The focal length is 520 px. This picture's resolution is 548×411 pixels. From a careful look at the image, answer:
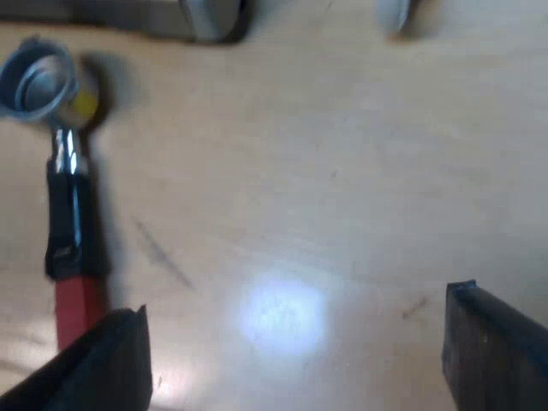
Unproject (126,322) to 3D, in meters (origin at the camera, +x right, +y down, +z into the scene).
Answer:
(-0.029, 0.020, 0.099)

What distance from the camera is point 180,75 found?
1.174 feet

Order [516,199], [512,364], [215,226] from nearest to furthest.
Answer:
[512,364] < [516,199] < [215,226]

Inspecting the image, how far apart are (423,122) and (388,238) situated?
0.247 ft

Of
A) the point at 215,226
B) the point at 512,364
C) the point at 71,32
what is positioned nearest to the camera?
the point at 512,364

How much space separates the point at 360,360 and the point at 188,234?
0.432ft

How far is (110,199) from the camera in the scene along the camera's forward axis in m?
0.350

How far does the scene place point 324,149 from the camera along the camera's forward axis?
12.99 inches

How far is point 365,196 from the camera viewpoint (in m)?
0.320

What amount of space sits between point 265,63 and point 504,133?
0.513 feet

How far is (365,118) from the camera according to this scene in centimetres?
32.9

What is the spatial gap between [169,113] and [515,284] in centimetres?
24.0

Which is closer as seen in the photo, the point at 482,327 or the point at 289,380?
the point at 482,327

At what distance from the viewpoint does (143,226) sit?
0.343m

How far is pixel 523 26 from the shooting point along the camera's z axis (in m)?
0.321

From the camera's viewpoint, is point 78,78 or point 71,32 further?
point 71,32

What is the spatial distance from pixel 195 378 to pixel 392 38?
24.6cm

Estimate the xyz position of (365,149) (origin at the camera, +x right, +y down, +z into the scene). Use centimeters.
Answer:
(5.2, -4.1, 32.5)

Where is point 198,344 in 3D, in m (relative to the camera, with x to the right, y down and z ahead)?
(-0.051, 0.080, 0.322)

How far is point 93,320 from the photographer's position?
0.318 metres

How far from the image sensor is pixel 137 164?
35.1 cm
